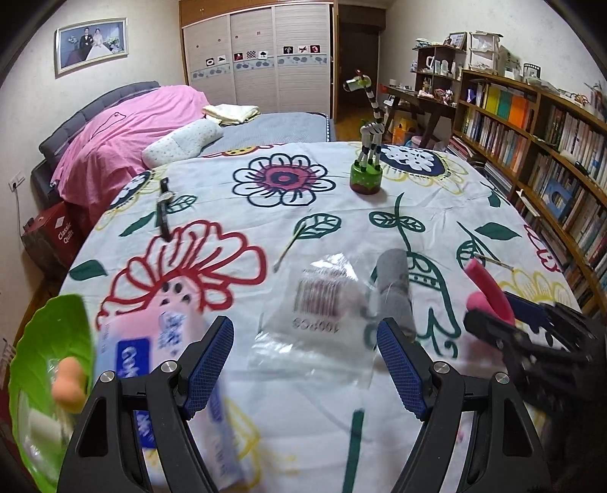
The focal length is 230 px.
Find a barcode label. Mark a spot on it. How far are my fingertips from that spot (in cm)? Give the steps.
Where the fingertips would meet: at (304, 318), depth: about 13.1 cm
Barcode label: at (317, 297), depth: about 17.2 cm
Forward = object depth - fingertip depth = 17.2 - 13.1 = 4.1 cm
Right of the fingertips: about 1.0 cm
Down from the fingertips: about -0.5 cm
Total distance = sqrt(forward^2 + right^2 + down^2) = sqrt(4.1^2 + 1.0^2 + (-0.5)^2) = 4.2 cm
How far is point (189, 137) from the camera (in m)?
1.276
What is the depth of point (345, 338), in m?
0.173
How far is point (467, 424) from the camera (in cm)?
11.3
